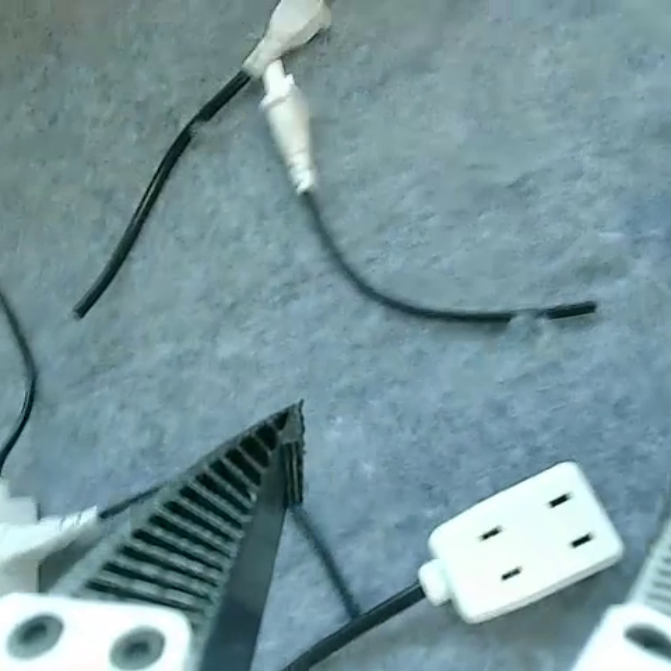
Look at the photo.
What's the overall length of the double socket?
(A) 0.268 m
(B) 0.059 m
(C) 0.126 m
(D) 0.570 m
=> (B)
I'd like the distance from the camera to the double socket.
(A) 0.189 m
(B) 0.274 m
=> (A)
